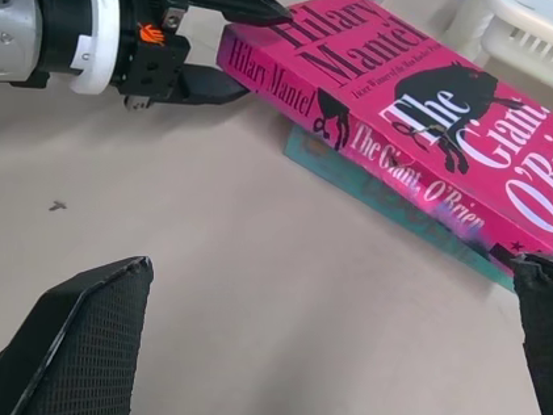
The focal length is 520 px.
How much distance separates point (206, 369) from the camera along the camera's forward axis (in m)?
0.243

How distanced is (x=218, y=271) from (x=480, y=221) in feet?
0.506

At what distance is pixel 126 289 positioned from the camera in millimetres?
90

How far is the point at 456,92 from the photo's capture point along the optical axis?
14.70 inches

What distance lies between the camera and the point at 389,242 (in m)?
0.343

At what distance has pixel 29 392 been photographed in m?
0.060

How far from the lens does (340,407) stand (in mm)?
250

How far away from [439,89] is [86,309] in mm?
342

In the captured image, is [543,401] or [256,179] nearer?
[543,401]

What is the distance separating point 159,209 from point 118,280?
0.220 m

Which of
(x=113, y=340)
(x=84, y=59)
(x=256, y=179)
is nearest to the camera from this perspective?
(x=113, y=340)

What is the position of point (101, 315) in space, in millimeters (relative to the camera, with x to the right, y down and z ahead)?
(-26, 16, 79)

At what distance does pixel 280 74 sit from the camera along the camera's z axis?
0.327m

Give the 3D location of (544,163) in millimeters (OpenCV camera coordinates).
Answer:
(178, -29, 342)

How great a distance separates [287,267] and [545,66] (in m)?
0.304

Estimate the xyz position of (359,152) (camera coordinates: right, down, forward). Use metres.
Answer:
(0.051, -0.034, 0.323)

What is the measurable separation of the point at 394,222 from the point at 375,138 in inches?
2.81

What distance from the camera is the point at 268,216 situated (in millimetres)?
326

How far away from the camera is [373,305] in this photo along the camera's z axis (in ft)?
0.989

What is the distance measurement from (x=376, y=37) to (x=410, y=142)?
12.0cm

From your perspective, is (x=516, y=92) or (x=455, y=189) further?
(x=516, y=92)

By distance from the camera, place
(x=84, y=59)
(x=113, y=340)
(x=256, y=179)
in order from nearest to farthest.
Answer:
1. (x=113, y=340)
2. (x=84, y=59)
3. (x=256, y=179)

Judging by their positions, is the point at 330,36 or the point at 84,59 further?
the point at 330,36
